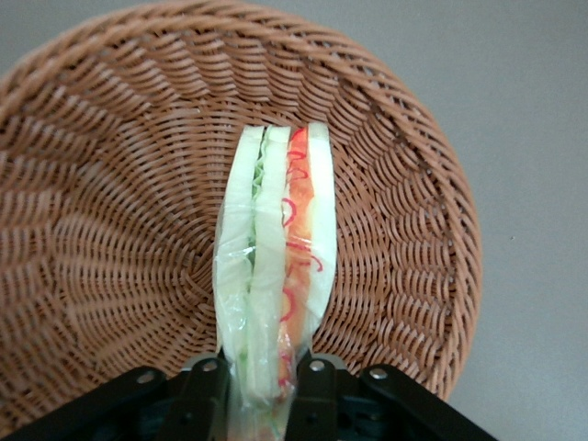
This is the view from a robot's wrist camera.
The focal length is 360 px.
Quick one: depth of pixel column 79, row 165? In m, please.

0.221m

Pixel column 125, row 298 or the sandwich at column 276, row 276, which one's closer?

The sandwich at column 276, row 276

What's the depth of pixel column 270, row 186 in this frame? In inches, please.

6.3in

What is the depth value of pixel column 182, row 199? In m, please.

0.227m

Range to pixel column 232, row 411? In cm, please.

12.7cm

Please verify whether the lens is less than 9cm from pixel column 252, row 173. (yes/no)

No

